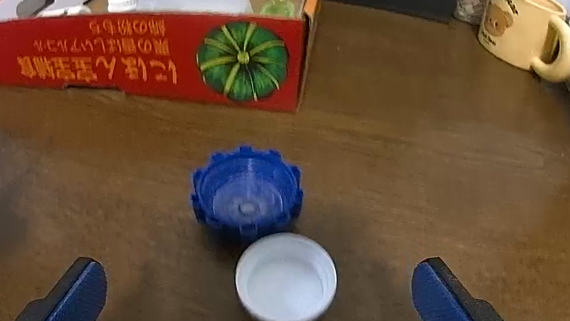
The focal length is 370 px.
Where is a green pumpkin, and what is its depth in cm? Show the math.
Location: (243, 62)
Edges: (204, 39), (282, 83)
Span in pixels = sqrt((282 - 204)**2 + (83 - 39)**2) = 90 px
Physical span ~ 5.6 cm
Depth = focal length * physical span / span in pixels = 370 * 5.6 / 90 = 23.0 cm
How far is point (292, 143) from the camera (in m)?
0.23
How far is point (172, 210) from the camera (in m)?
0.19
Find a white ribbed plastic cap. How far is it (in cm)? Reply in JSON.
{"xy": [285, 288], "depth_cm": 13.8}
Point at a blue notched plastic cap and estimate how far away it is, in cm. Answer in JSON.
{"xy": [246, 201], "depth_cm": 18.6}
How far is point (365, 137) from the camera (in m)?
0.23
